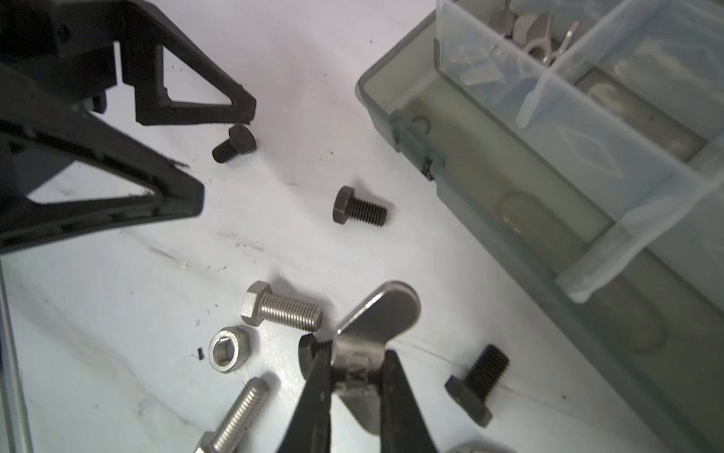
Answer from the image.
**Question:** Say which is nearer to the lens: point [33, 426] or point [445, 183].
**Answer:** point [445, 183]

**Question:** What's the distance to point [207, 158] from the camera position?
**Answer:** 0.245 m

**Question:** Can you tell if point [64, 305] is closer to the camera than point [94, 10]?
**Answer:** nope

